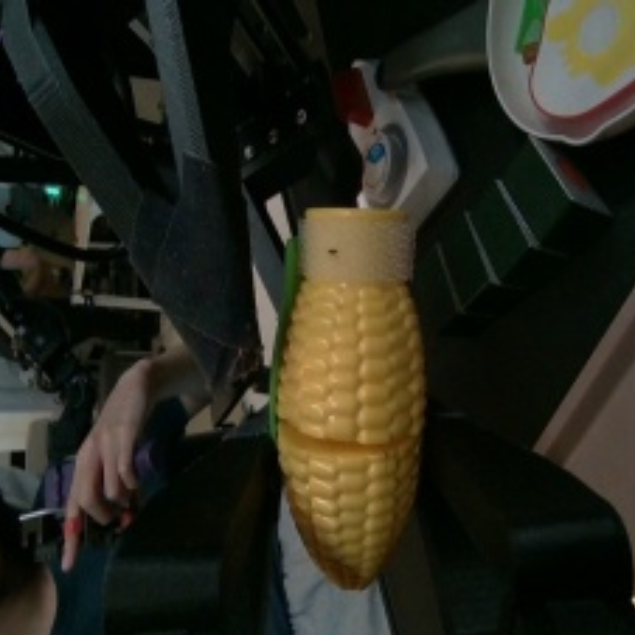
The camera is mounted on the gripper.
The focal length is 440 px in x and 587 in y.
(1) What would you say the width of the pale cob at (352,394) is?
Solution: 31 mm
